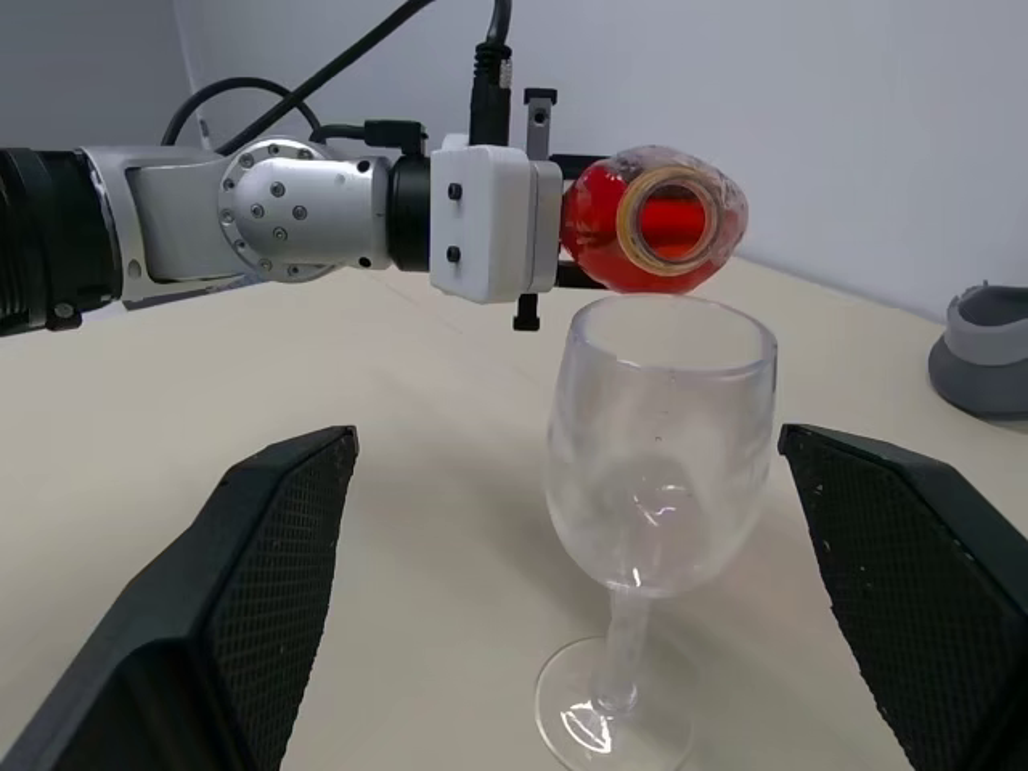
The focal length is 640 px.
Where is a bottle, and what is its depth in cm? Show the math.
Position in the image: (651, 220)
Opposite edges: (563, 216), (746, 223)
Apparent size = √((746 − 563)² + (223 − 216)²) = 183 px
True size ≈ 6.3 cm
Depth = focal length × true size / apparent size = 640 × 6.3 / 183 = 22.0 cm
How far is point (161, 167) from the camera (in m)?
0.242
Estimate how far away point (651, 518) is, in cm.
18.4
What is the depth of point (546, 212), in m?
0.213
